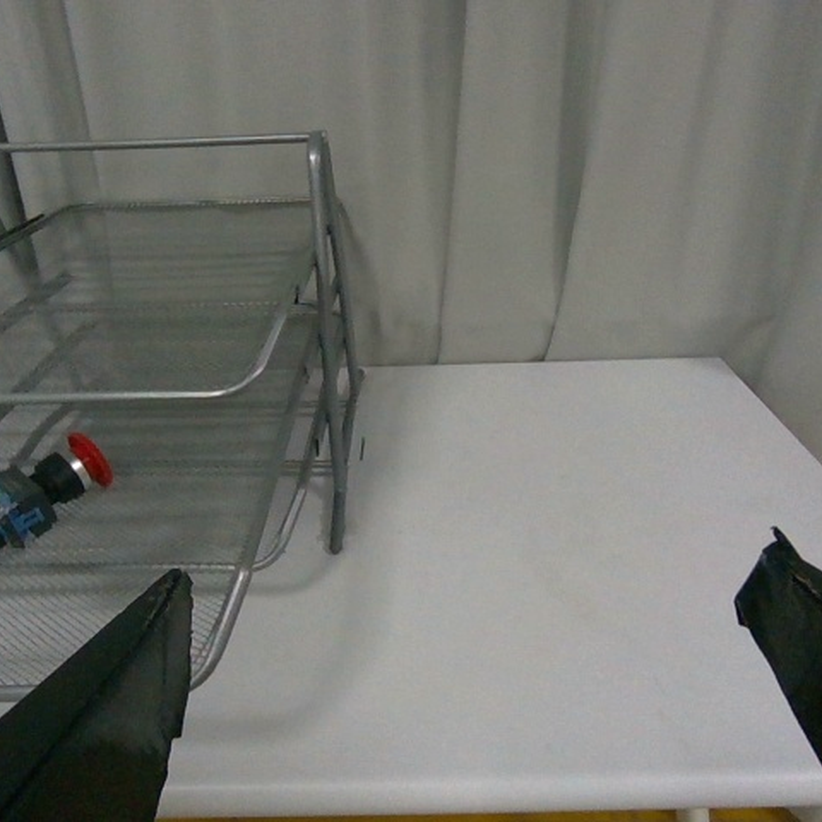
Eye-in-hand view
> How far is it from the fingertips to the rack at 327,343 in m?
0.410 m
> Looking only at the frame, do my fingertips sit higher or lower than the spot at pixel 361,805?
higher
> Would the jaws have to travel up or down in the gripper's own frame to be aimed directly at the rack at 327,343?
down
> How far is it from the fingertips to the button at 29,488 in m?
0.342 m
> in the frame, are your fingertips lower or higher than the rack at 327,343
lower
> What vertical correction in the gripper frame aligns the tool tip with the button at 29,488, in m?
down: 0.151 m
